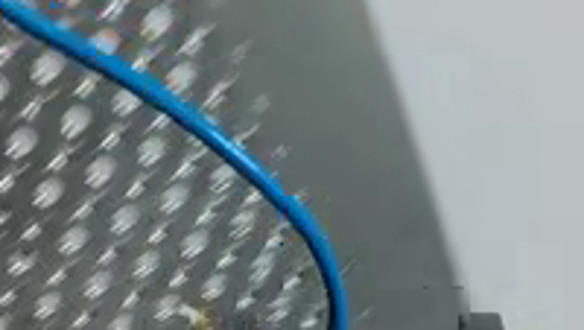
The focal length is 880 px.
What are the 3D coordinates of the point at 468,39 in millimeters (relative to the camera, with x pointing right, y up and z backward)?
(66, 47, -331)

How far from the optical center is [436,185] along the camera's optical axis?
34.8 cm

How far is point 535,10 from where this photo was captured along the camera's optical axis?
13.00 inches

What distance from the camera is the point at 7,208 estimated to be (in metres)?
0.33

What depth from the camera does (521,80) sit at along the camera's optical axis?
339mm

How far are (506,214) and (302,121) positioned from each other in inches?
3.78

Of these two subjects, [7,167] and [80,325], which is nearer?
[7,167]

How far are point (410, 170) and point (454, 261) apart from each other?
0.05 metres

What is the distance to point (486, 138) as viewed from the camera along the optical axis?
1.130ft

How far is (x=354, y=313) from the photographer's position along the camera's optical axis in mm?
357

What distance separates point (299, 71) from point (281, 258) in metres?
0.07

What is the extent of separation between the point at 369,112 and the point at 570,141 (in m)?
0.09

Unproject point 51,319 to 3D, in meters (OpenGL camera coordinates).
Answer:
(-0.093, -0.060, -0.343)

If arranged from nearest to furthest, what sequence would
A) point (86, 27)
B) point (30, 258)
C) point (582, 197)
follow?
point (86, 27), point (30, 258), point (582, 197)

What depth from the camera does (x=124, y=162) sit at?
326 mm

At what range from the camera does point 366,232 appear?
34.6 centimetres

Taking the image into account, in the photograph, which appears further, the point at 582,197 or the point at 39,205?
the point at 582,197
